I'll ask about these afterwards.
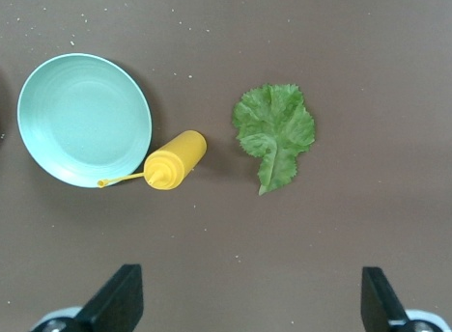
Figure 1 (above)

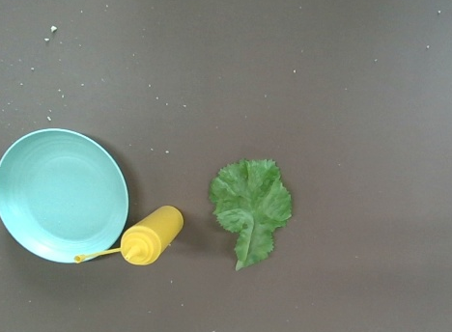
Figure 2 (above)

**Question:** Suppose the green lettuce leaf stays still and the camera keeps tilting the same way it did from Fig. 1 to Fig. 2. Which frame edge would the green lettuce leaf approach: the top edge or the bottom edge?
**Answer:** the bottom edge

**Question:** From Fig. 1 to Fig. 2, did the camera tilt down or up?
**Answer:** up

